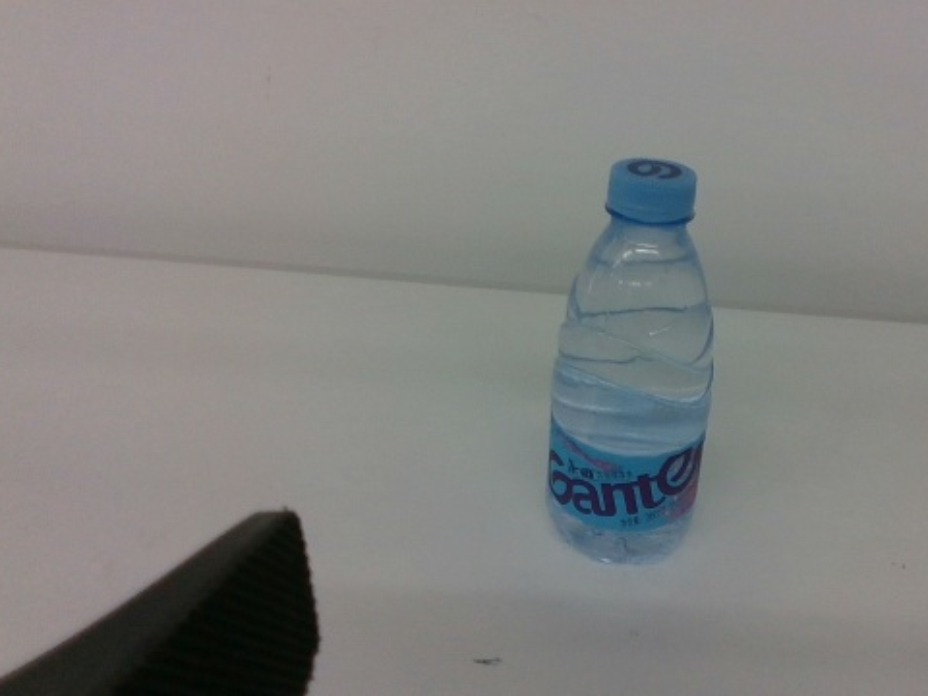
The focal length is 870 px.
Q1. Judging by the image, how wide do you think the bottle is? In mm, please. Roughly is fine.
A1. approx. 61 mm

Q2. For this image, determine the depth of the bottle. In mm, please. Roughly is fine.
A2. approx. 330 mm

